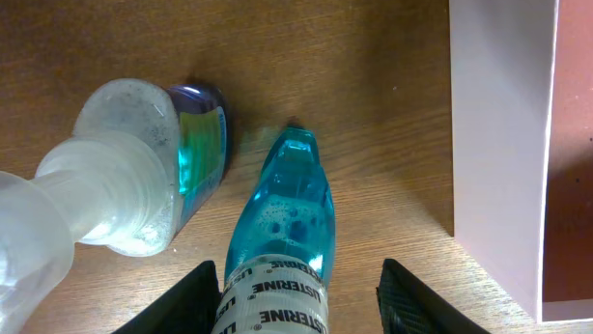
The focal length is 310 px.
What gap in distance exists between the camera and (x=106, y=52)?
22.2cm

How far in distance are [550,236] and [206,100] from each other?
0.268 m

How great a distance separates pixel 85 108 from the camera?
13.1cm

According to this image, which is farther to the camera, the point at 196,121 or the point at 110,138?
the point at 196,121

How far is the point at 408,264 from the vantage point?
0.255m

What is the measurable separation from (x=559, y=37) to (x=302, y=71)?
179 millimetres

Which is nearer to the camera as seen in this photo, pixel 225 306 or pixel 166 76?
pixel 225 306

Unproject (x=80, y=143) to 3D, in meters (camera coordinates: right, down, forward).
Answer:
(-0.075, -0.008, 0.110)

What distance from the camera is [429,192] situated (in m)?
0.239

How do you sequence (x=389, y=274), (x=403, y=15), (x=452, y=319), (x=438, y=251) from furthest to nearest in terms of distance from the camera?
(x=438, y=251), (x=403, y=15), (x=389, y=274), (x=452, y=319)

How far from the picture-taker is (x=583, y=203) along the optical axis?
0.235m

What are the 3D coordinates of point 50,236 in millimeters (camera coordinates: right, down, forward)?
(-60, 17, 77)

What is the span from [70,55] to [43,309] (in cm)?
22.1

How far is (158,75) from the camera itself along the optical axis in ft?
0.738

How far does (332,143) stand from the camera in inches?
9.14

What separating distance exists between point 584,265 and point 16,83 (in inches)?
16.03

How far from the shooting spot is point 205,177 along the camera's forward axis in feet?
0.581

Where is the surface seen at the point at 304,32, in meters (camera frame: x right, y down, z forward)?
(0.006, -0.093, 0.215)

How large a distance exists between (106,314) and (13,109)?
0.600 feet

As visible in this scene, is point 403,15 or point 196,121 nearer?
point 196,121

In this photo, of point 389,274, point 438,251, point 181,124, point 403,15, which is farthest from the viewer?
point 438,251

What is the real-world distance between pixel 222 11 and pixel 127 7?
66 millimetres

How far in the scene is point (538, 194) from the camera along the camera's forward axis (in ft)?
0.474
